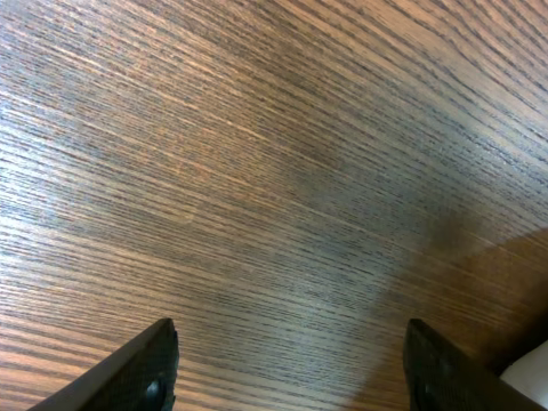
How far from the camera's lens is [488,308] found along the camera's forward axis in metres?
0.155

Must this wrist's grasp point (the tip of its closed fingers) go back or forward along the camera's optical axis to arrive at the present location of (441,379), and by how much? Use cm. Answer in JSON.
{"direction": "back", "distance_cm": 2.5}

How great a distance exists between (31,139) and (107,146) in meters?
0.018

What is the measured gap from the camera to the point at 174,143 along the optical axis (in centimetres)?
10.4

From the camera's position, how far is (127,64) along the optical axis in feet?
0.306

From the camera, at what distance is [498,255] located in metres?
0.141

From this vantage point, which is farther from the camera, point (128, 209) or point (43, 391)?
point (43, 391)

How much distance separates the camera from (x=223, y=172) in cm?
11.0

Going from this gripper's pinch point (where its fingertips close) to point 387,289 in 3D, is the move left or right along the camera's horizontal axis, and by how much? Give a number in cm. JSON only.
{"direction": "right", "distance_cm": 3.9}

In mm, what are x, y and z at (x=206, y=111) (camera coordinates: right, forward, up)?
(-18, 101, 25)

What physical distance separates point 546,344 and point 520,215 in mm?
78

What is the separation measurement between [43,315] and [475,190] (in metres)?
0.150

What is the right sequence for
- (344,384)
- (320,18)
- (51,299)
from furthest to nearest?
(344,384), (51,299), (320,18)

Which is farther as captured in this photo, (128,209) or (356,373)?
(356,373)

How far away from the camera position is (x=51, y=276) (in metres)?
0.116

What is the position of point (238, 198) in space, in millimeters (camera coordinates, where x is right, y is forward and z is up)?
(-11, 114, 2)

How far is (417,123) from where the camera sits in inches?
4.40

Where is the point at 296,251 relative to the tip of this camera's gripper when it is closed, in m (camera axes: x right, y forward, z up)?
(0.003, 0.031, 0.018)

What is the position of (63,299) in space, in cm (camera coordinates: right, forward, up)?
(-6.7, 12.1, -3.0)

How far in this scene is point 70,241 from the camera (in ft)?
0.368

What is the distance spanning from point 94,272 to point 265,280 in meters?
0.054

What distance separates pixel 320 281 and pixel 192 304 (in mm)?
45

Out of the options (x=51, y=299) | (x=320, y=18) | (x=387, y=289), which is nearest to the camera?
(x=320, y=18)

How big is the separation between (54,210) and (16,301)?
35 mm

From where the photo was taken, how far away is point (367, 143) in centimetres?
11.2

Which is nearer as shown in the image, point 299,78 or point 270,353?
point 299,78

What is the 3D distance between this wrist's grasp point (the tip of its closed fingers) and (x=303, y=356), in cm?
6.1
